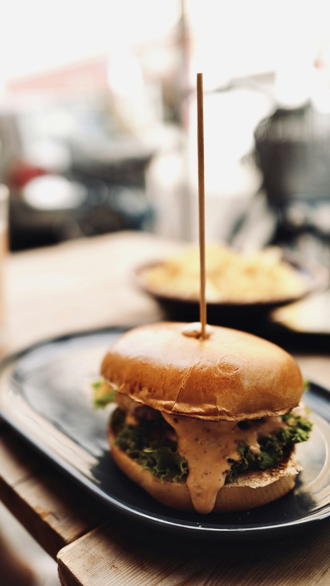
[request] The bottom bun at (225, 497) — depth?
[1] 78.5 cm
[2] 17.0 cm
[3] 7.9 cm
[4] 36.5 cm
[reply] 4
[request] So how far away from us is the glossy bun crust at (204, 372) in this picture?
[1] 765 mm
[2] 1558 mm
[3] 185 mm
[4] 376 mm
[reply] 4
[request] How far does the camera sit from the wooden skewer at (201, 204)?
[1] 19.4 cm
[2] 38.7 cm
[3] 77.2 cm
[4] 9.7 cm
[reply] 2
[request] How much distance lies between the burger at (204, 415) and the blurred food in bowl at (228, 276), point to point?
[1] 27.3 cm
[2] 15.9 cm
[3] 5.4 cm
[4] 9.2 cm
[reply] 1
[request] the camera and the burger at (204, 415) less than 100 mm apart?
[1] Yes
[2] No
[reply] 2
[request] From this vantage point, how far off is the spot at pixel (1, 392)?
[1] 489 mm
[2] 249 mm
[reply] 1
